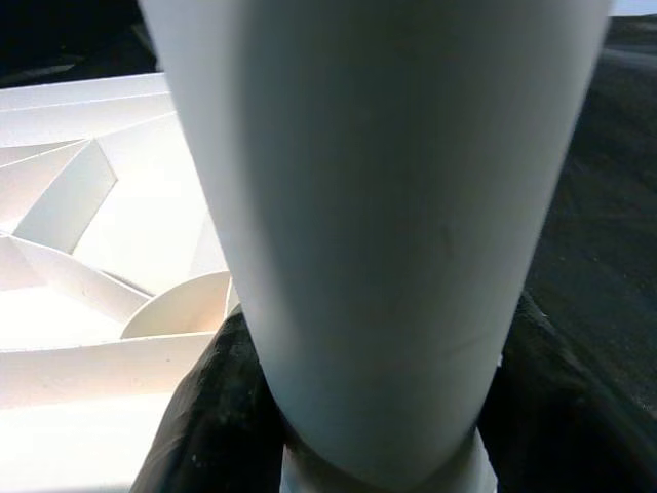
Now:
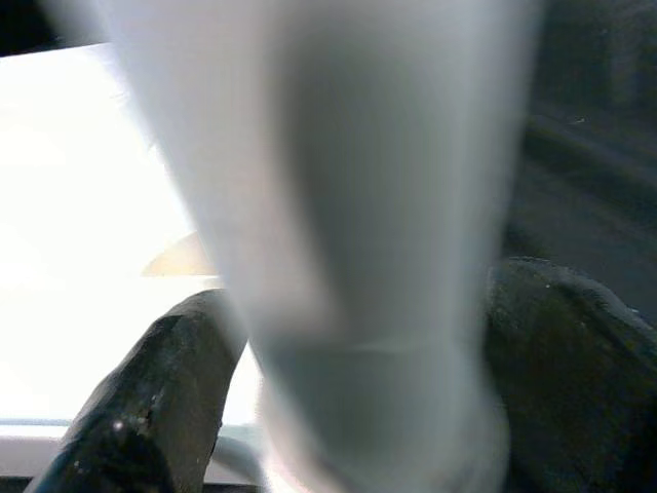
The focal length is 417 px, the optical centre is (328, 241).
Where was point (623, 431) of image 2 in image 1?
on the gripper
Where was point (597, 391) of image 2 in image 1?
on the gripper
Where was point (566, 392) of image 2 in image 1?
on the gripper
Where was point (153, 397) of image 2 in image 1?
on the gripper
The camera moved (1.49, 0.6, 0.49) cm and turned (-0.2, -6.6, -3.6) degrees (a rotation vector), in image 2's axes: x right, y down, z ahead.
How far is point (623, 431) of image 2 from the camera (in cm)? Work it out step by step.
In image 1: it moves with the camera, so can't triangulate
Estimated depth ≈ 5.9 cm
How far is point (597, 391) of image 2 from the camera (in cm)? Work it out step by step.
In image 1: it moves with the camera, so can't triangulate
Estimated depth ≈ 6.4 cm
